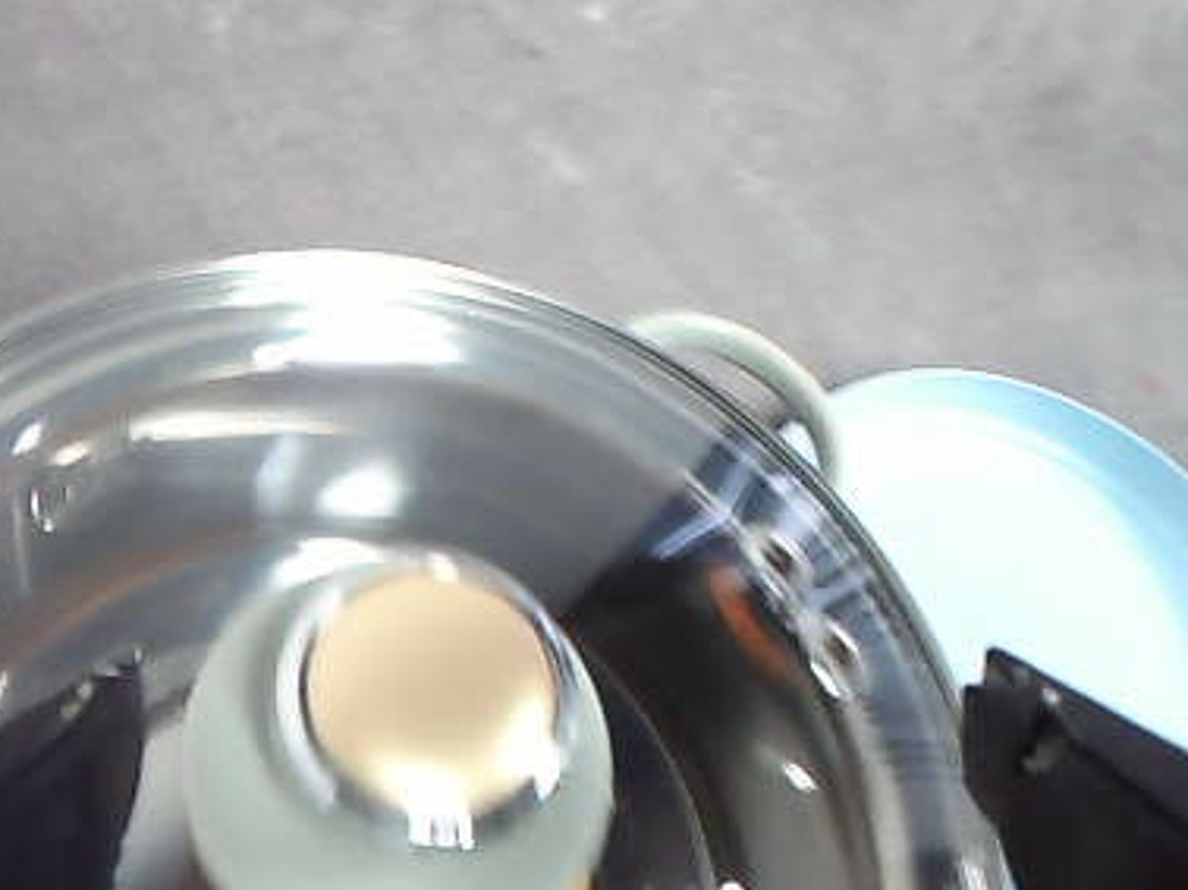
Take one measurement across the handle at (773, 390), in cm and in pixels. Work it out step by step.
True size ≈ 5.4 cm
Edges: (669, 311), (836, 438)
Size in pixels = √((836 − 669)² + (438 − 311)²) = 210 px
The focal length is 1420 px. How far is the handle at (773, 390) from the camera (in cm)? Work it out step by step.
Depth = focal length × true size / size in pixels = 1420 × 5.4 / 210 = 36.5 cm
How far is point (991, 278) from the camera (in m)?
0.57
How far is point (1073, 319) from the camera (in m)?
0.57
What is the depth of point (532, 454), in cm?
34.0
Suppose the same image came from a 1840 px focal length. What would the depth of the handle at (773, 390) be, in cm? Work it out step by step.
Depth = focal length × true size / size in pixels = 1840 × 5.4 / 210 = 47.3 cm
